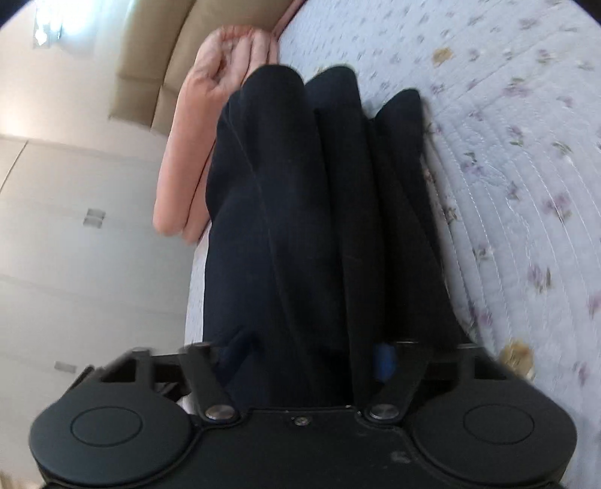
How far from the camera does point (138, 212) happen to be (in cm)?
148.6

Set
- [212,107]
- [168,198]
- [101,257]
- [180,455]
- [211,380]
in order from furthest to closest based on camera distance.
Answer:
[101,257]
[168,198]
[212,107]
[211,380]
[180,455]

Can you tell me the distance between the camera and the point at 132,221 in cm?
144.2

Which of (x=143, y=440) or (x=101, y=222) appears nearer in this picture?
(x=143, y=440)

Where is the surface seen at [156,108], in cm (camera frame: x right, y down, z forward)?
(-68.5, -70.9, 99.8)

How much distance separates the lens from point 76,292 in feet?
3.681

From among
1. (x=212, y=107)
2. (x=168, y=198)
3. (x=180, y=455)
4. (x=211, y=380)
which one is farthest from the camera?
(x=168, y=198)

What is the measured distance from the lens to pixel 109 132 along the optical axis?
1.332 metres

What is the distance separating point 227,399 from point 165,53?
1241 millimetres

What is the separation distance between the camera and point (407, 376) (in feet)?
0.235

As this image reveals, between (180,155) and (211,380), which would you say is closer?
(211,380)

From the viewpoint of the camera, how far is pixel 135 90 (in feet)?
2.889

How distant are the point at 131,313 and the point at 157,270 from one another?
29.5 centimetres

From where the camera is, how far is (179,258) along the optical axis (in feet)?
5.044

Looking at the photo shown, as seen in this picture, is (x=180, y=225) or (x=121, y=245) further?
(x=121, y=245)

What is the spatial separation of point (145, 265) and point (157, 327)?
0.363 m

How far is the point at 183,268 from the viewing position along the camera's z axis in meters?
1.532

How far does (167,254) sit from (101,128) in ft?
3.211

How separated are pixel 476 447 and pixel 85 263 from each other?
1.717 meters

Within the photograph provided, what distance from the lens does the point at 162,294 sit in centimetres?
141.1

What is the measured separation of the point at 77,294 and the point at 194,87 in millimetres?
1311

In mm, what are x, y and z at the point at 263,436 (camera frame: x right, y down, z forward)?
(-9, 36, 49)

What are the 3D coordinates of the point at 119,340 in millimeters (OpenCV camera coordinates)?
(-973, 399, 1176)
